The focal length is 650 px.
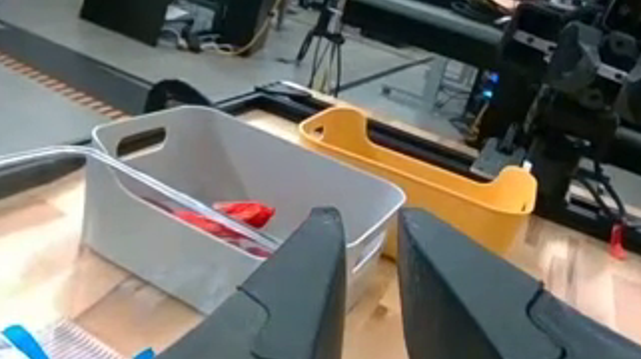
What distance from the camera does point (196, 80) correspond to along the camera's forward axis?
3.884 meters

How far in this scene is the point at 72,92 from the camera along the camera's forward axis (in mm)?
3181

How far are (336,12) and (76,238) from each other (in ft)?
2.796

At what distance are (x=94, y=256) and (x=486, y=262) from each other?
397mm

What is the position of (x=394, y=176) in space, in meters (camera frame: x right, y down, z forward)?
(0.058, -0.003, 0.515)

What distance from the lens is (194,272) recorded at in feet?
1.332

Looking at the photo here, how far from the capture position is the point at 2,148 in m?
2.447

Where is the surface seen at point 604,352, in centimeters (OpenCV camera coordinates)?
(2.7, 1.6, 6.2)

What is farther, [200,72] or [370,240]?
[200,72]

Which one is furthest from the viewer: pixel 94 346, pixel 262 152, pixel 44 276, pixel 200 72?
pixel 200 72

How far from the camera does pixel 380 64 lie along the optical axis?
187.41 inches

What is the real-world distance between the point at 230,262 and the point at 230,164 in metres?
0.155

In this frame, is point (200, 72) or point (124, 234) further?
point (200, 72)

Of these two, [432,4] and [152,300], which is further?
[432,4]

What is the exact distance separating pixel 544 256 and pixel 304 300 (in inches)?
24.08

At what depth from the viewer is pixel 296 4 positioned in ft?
18.373

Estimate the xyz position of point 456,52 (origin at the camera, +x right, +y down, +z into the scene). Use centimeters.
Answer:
(23.9, -22.4, 112.9)

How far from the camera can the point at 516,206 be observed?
0.580m

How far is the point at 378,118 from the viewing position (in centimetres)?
89.4

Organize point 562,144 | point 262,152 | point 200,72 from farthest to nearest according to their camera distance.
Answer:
1. point 200,72
2. point 562,144
3. point 262,152

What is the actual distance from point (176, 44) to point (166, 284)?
436.2cm

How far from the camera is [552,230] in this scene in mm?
711

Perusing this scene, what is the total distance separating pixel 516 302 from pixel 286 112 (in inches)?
30.25
